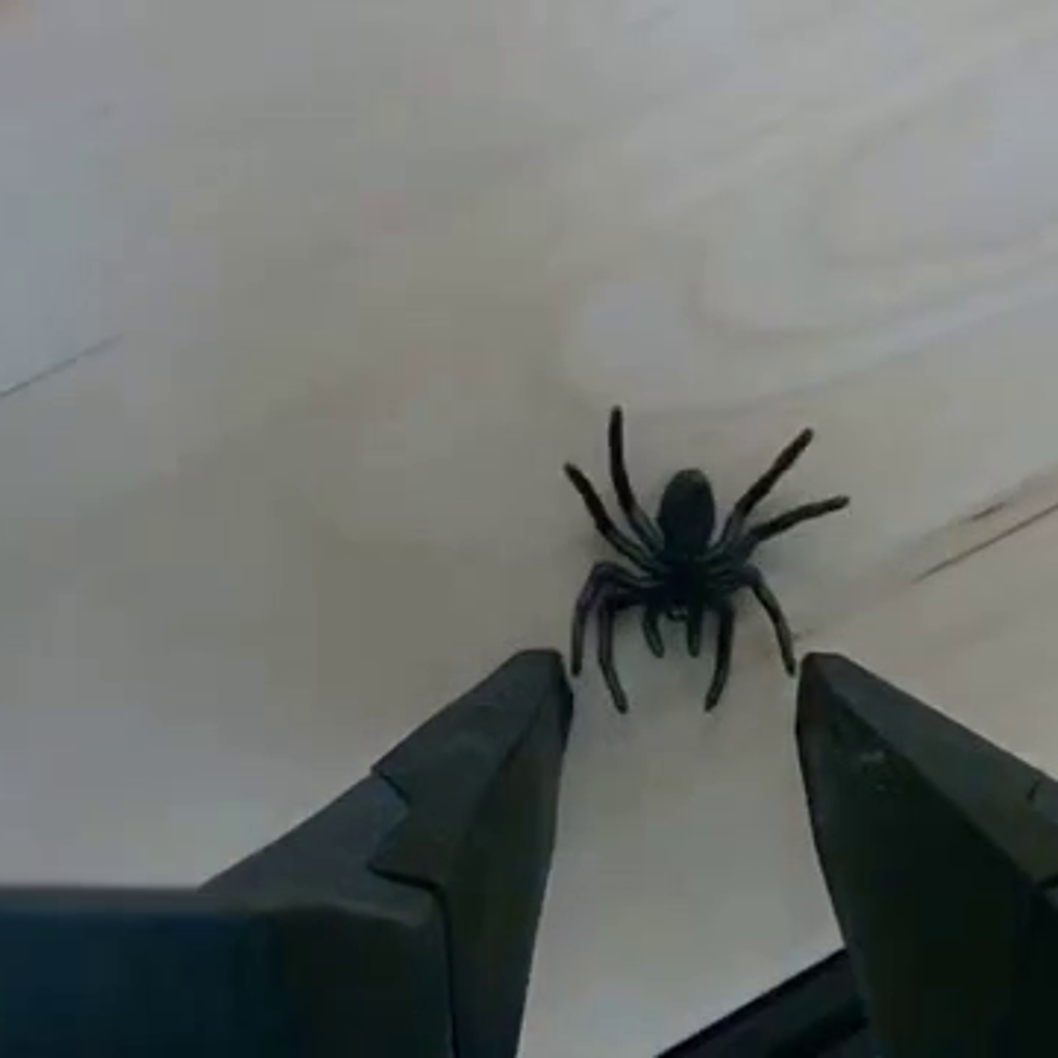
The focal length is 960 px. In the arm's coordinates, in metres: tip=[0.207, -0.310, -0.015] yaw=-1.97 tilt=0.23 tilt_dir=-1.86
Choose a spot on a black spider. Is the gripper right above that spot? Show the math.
Black spider: pixel (695, 571)
Going straight down, the gripper lands at: (687, 702)
Offset right in the image ~ -0.001 m
Offset up in the image ~ 0.017 m
Image right, in the arm's axes = (cos(yaw), sin(yaw)) = (cos(-1.97), sin(-1.97)) = (-0.389, -0.921)
Image up, in the arm's axes = (-sin(yaw), cos(yaw)) = (0.921, -0.389)
Move = offset right * image right + offset up * image up = -0.001 * (-0.389, -0.921) + 0.017 * (0.921, -0.389) = (0.016, -0.006) m
Target = tip + move = (0.207, -0.310) + (0.016, -0.006) = (0.223, -0.316) m
Distance to move = sqrt(0.016**2 + (-0.006)**2) = 0.017 m
Lined up (within 0.02 m)? 0.017 < 0.02, so yes
